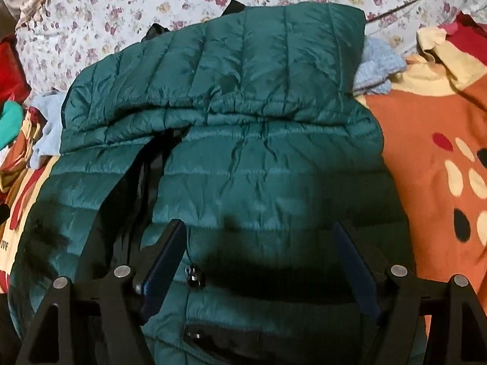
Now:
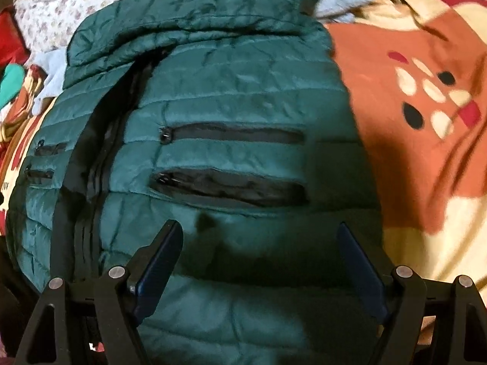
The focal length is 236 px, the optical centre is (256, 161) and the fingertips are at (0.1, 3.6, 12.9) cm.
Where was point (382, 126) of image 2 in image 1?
[435, 246]
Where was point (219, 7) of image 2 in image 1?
[244, 84]
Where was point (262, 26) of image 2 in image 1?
[302, 116]
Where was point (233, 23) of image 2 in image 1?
[265, 110]
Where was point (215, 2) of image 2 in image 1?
[238, 74]
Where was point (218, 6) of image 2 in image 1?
[242, 81]
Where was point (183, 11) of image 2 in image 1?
[199, 86]
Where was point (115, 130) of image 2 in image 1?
[126, 249]
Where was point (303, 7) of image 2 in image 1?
[347, 86]
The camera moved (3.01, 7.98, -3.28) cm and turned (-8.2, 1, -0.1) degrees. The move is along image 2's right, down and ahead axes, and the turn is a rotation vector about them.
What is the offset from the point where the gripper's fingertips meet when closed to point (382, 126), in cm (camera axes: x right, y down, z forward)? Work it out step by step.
In image 1: (435, 246)
Lens distortion: too large to triangulate
Depth ~ 17.6 cm
Right of the camera ~ 10.6 cm
Down from the camera ~ -3.0 cm
Offset = (right, down, depth) - fingertips = (10.6, -3.0, 17.6) - (0.1, 3.6, 12.9) = (10.5, -6.6, 4.7) cm
Is that point where the fingertips would close? no
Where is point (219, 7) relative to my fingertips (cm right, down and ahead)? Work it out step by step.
In image 1: (244, 84)
Lens distortion: too large to triangulate
Depth ~ 23.3 cm
Right of the camera ~ -4.3 cm
Down from the camera ~ -18.1 cm
Offset = (right, down, depth) - fingertips = (-4.3, -18.1, 23.3) - (0.1, 3.6, 12.9) = (-4.4, -21.7, 10.4) cm
Is that point where the fingertips would close? no
